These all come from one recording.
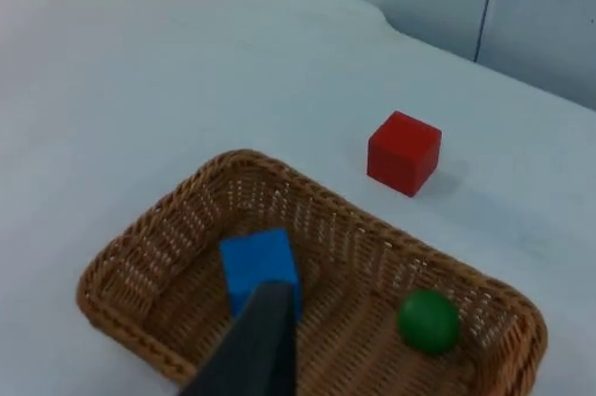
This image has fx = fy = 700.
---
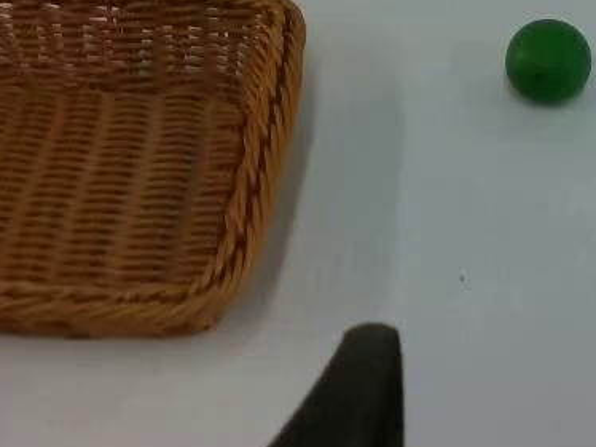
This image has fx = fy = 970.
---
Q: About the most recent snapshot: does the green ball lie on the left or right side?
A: right
